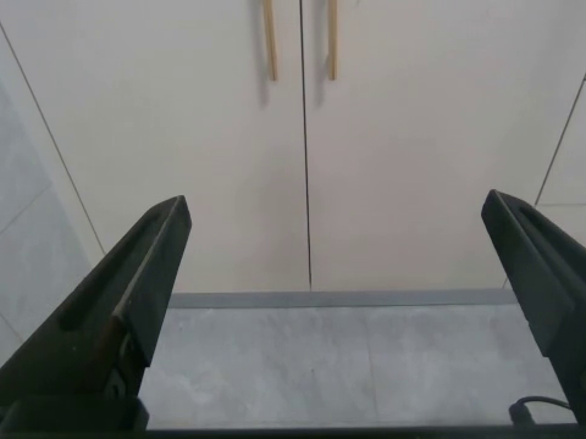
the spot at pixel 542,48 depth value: 54 centimeters
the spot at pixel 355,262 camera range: 82 centimeters
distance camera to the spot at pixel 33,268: 65 centimeters
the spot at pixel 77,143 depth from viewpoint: 65 centimeters
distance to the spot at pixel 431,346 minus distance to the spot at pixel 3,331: 29 centimeters
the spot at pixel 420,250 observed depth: 79 centimeters
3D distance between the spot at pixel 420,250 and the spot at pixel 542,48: 41 centimeters
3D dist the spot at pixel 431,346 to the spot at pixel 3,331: 79 centimeters
